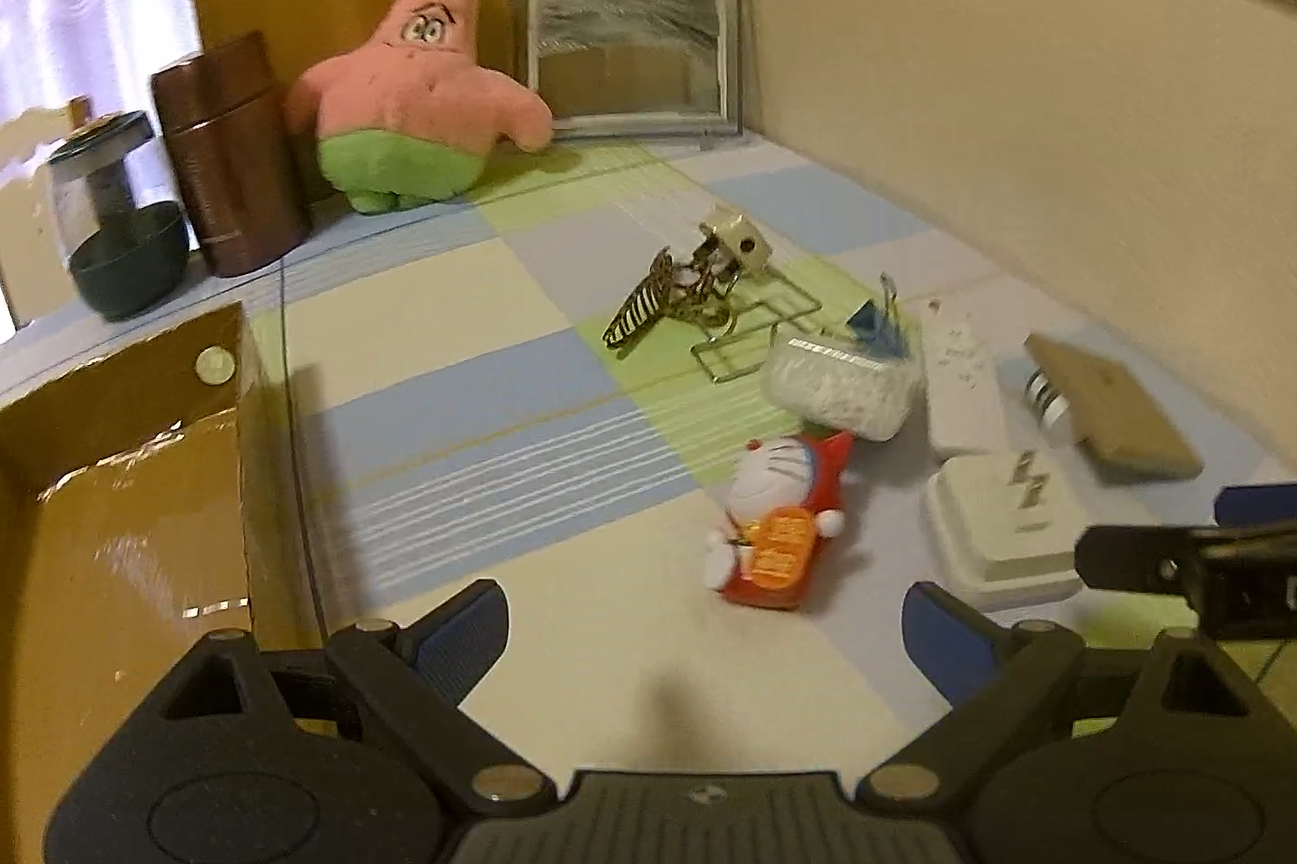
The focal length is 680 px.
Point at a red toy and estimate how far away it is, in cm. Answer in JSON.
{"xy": [782, 500], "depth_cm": 23.4}
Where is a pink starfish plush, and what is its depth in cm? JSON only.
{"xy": [409, 120], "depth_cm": 44.9}
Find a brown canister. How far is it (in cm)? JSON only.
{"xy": [218, 103], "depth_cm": 37.8}
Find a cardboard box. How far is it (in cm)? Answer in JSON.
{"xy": [147, 496], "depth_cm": 27.3}
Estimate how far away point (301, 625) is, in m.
0.223
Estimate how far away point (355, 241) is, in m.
0.478
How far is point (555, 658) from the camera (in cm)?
22.8
